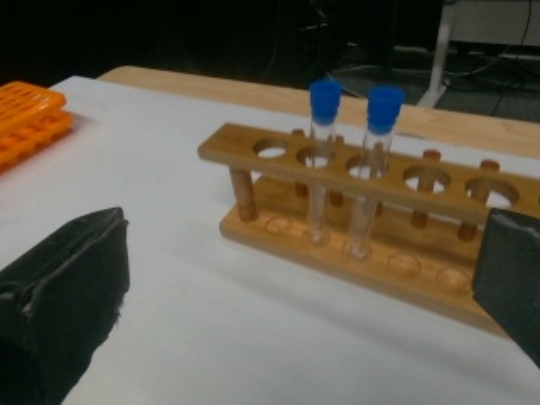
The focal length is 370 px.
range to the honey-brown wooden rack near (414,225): 25.5 centimeters
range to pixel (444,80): 171.0 centimeters
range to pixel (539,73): 168.3 centimeters
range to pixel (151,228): 30.9 centimeters
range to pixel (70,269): 6.5 centimeters
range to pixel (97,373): 21.8 centimeters
